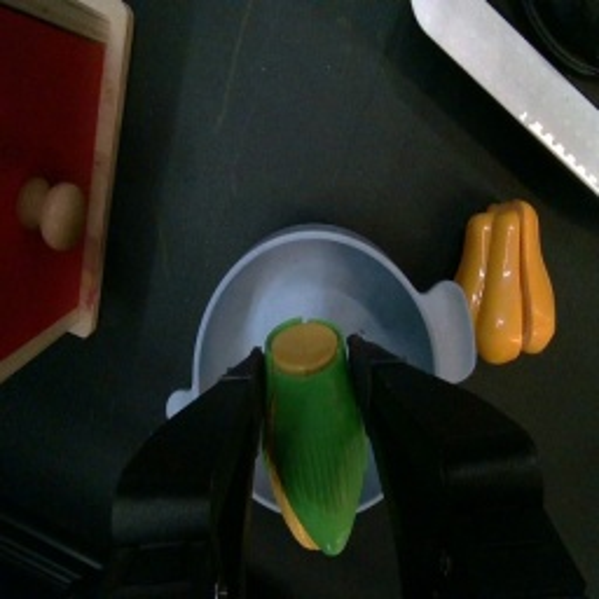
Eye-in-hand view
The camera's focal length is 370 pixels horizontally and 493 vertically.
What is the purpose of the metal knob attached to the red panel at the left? The knob appears wooden, not metal.
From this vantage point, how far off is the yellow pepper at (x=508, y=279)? 18.4 centimetres.
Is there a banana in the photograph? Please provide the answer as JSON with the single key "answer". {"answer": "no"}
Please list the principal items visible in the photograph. Bowl, toy corn, toy pepper, red panel with wooden frame and knob, pale flat object, black gripper
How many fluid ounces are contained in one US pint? 16 US fluid ounces
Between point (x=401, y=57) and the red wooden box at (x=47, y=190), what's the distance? 17.0 centimetres.
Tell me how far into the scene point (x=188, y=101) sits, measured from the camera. 19.5 centimetres.
